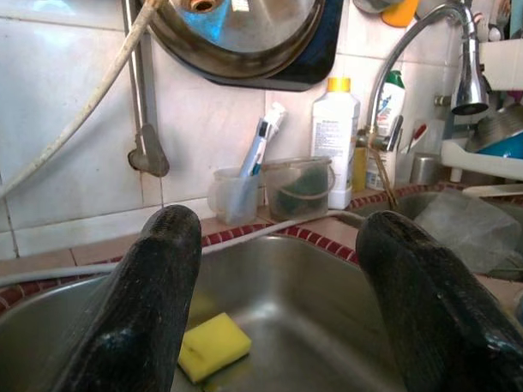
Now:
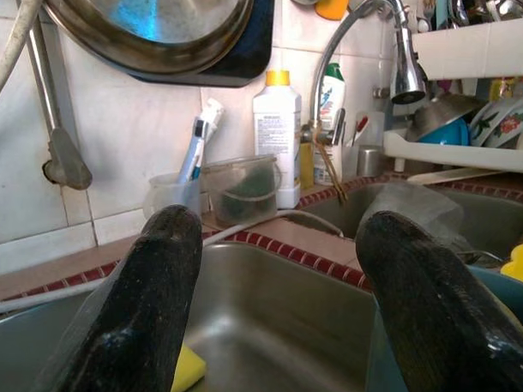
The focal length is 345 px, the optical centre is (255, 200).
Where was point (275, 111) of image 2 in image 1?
[334, 116]
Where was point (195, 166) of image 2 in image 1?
[256, 163]
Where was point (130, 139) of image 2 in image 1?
[201, 135]
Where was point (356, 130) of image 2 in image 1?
[413, 138]
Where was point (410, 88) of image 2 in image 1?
[472, 100]
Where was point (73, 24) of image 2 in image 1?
[164, 34]
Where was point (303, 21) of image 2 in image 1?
[368, 29]
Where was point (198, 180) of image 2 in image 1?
[257, 176]
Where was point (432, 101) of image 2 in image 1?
[499, 112]
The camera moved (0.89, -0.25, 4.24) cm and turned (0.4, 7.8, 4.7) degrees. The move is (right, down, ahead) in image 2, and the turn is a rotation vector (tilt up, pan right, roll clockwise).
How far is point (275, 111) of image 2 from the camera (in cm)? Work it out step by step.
Same point in image 1: (334, 116)
Lens distortion: small
Corrected for the turn = (334, 116) rotated by (-0.4, -7.8, -4.7) degrees = (279, 116)
Parallax in y = 116 - 111 = 5 px, too small to triangulate
Depth by eye: about 55.2 cm
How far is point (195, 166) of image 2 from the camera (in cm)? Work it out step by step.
Same point in image 1: (256, 163)
Lens distortion: small
Corrected for the turn = (256, 163) rotated by (-0.4, -7.8, -4.7) degrees = (206, 167)
Parallax in x = 206 - 195 = 11 px
Pixels from centre = 206 - 255 = -49 px
Depth = (focal length * move right - pixels from centre * move ahead) / parallax = (345 * 0.89 - (-49) * 4.24) / 11 = (307.05 - (-207.76)) / 11 = 514.81 / 11 = 46.8 cm
